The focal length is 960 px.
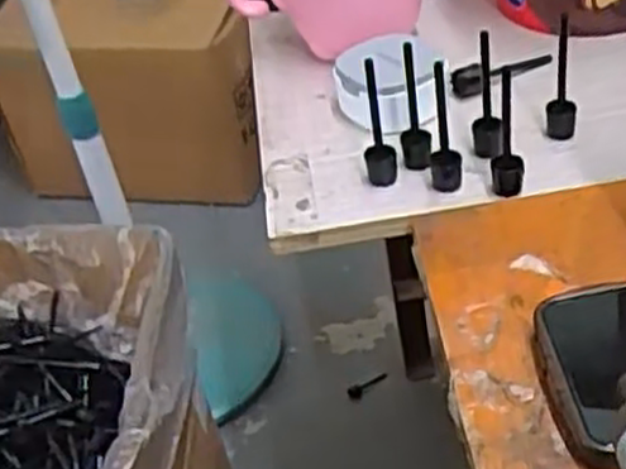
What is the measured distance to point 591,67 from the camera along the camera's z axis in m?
0.509

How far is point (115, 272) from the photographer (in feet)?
2.991

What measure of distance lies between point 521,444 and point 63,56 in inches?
36.33

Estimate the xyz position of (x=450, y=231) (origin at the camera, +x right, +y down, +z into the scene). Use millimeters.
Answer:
(61, -1, 420)

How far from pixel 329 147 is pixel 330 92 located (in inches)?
2.01

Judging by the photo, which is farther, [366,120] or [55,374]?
[55,374]

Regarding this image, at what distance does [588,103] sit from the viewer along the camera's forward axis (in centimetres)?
48.6

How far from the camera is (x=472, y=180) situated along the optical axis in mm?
448

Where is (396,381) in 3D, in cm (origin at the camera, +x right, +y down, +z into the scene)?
(11.6, 20.3, 131.8)

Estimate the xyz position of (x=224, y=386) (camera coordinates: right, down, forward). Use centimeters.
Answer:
(-11.2, 19.7, 126.8)

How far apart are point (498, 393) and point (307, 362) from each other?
1027 millimetres

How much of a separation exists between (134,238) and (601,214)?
587 mm

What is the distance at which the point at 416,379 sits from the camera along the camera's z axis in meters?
1.303

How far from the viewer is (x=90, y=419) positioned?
2.910ft

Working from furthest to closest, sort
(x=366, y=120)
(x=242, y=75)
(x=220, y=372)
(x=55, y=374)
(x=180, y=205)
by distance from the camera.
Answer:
(x=180, y=205), (x=242, y=75), (x=220, y=372), (x=55, y=374), (x=366, y=120)

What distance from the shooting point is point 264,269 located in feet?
5.616

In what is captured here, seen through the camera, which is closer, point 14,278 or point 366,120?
point 366,120

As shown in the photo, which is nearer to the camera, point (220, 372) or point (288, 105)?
point (288, 105)

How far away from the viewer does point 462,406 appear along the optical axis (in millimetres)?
341

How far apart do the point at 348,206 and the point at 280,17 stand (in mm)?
183

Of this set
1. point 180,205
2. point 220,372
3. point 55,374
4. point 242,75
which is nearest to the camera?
point 55,374

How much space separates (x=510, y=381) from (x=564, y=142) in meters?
0.162

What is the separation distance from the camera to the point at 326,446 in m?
1.260
